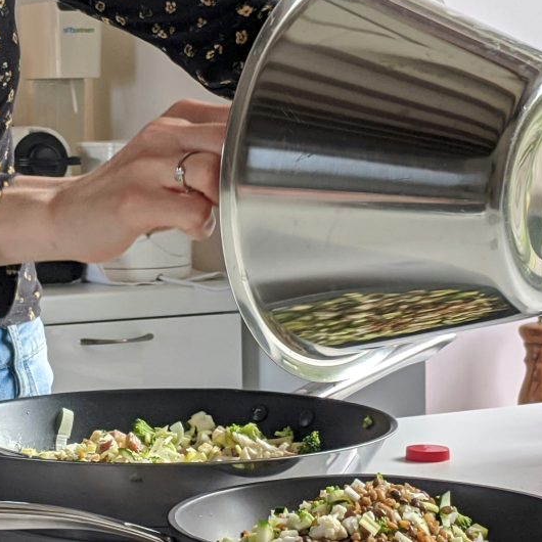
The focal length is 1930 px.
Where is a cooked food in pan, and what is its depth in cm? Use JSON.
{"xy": [181, 444], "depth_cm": 127.9}
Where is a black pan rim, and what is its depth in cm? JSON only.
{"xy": [144, 465], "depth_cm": 109.6}
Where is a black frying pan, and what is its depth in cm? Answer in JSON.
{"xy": [149, 479], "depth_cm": 109.5}
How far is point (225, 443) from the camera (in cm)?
127.3
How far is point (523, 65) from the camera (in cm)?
96.7
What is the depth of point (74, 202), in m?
1.017
